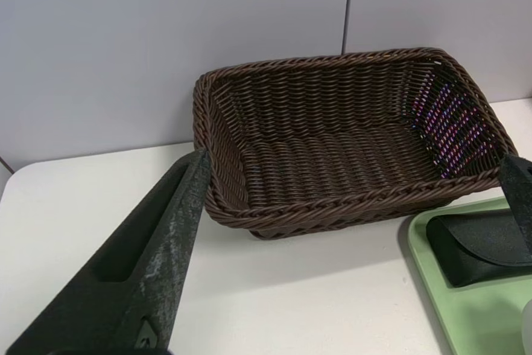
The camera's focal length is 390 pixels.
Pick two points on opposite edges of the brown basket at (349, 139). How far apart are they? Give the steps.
True span ≈ 18.8 cm
Opposite edges: (342, 55), (366, 222)
Span in pixels = √((366 - 342)² + (222 - 55)²) = 169 px
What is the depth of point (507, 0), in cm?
43.9
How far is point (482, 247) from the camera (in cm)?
37.9
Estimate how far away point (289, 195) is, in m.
0.43
